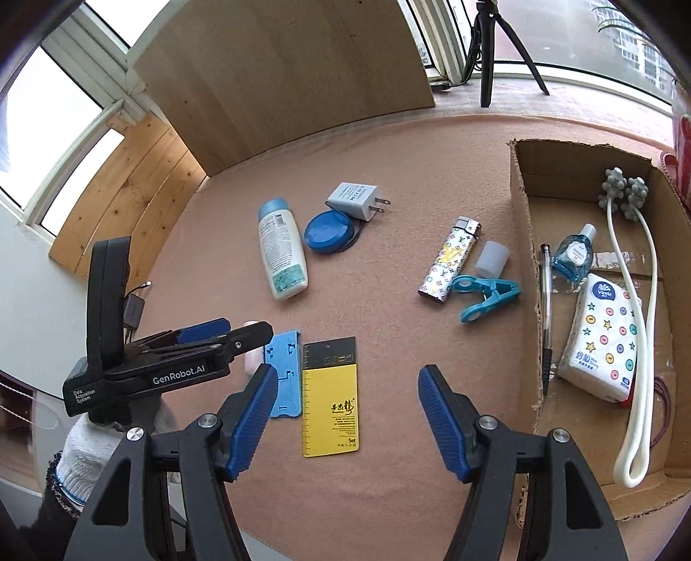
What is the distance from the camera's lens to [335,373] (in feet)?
0.688

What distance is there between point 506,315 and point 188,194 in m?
0.709

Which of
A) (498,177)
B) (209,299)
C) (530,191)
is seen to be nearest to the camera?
(530,191)

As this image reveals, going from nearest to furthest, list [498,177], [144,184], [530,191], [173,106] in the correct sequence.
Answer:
[530,191]
[498,177]
[173,106]
[144,184]

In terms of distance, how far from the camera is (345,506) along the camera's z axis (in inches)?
6.24

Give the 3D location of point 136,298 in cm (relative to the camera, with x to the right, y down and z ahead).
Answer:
(-43.3, -0.2, 42.3)

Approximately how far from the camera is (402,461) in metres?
0.160

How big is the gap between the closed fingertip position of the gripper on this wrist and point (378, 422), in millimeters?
77

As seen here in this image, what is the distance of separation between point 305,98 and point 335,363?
430 mm

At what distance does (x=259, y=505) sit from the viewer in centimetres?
18.2

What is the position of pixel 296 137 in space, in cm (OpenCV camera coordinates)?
(-9.6, -30.9, 43.5)

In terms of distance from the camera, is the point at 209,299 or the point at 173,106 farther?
the point at 173,106

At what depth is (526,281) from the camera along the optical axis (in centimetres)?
15.0

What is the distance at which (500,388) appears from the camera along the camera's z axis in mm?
154

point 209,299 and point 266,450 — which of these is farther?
point 209,299

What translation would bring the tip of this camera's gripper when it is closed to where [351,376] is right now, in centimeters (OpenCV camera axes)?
(0.2, 2.3, 7.4)

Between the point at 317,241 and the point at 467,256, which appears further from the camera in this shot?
the point at 317,241

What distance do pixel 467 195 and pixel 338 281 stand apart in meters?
0.153

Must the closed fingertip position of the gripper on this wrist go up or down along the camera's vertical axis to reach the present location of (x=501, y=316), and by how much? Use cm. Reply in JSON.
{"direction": "up", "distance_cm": 2.4}

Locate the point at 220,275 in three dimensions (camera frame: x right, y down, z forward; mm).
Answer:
(-175, -33, 341)

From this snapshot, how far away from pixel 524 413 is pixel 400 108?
0.435 meters

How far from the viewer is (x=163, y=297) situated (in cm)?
40.6

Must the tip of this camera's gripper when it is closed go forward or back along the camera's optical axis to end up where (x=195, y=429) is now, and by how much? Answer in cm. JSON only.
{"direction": "back", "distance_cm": 6.3}

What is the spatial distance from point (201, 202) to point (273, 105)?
272mm

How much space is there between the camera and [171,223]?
528 mm

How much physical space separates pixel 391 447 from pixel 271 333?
130 mm

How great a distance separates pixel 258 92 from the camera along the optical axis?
0.359 metres
